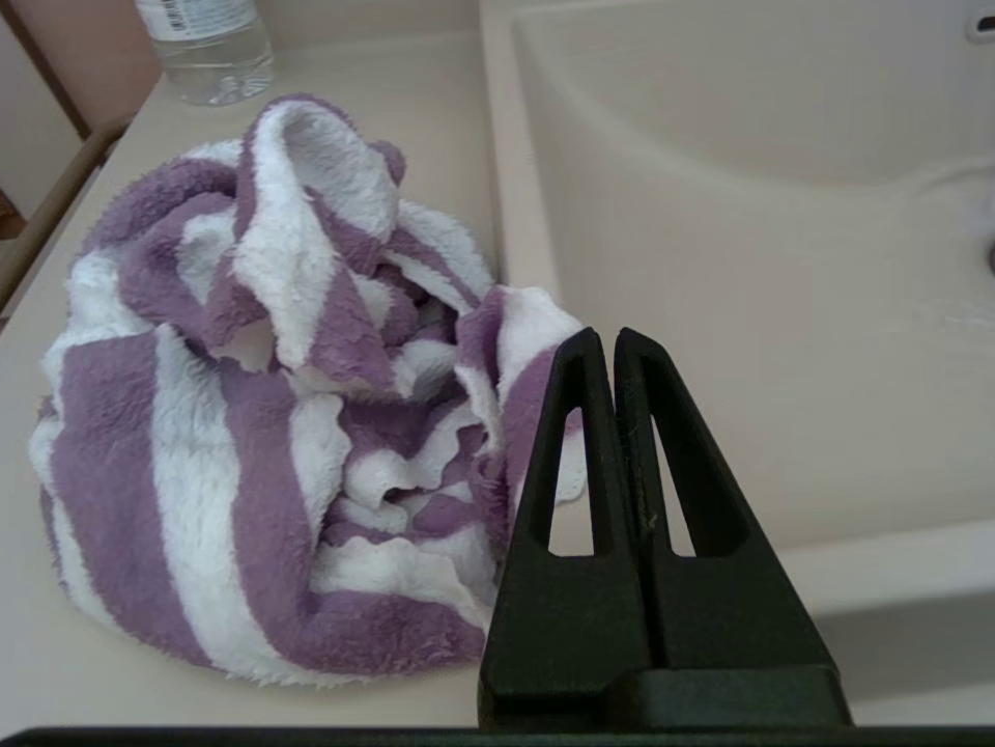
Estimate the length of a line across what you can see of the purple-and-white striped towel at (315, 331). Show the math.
Physical size: about 14.5 cm
Edge pixels: (212, 668), (373, 142)
Size in the image = sqrt((373 - 212)^2 + (668 - 142)^2) = 550 px
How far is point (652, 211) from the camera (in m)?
0.38
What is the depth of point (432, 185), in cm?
34.8
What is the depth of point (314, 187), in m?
0.18
